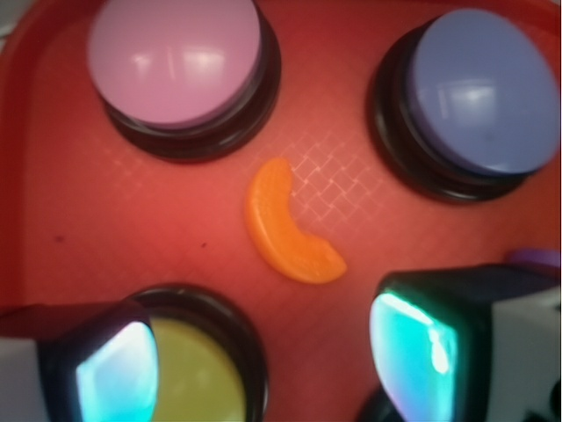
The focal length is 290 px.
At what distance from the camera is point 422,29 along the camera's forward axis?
0.366ft

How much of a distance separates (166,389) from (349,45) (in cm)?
16.9

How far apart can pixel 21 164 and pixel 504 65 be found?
0.738 feet

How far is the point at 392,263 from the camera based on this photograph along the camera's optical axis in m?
0.132

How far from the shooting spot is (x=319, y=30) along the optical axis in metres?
0.139

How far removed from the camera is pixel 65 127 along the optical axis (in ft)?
0.463

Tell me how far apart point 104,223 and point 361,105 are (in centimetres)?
13.6

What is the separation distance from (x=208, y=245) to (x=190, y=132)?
5.2cm

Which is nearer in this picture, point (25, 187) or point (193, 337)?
point (193, 337)

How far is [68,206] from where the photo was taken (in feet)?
0.456

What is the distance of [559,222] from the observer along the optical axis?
12.9cm

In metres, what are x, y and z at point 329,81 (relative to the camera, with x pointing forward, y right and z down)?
(0.138, 0.030, -0.064)

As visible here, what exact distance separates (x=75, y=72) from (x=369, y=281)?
0.594 feet

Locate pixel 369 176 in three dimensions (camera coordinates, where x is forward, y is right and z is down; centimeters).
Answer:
(13.4, 4.8, -1.8)

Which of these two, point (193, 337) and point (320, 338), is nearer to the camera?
point (193, 337)

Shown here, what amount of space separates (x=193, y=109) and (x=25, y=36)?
119 millimetres

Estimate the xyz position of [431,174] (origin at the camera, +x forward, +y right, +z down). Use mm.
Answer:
(120, 70, -17)

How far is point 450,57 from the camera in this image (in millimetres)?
104

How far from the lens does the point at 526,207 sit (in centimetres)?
13.0

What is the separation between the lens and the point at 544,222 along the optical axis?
130mm

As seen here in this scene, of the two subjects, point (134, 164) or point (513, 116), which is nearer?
point (513, 116)
